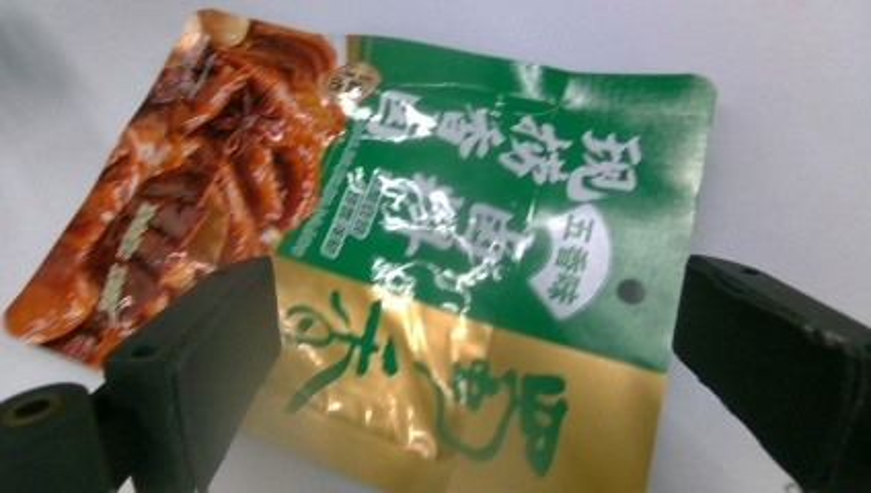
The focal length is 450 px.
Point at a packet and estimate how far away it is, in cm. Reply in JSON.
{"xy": [463, 204], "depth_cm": 15.8}
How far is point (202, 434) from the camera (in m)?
0.067
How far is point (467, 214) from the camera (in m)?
0.157
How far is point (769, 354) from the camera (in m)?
0.070
